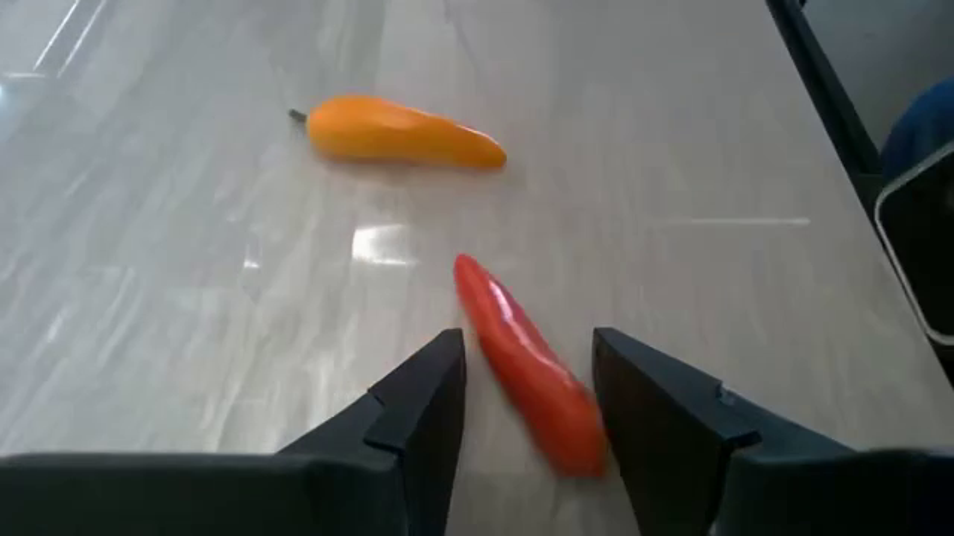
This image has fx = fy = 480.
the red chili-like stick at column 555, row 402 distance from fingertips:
0.017 metres
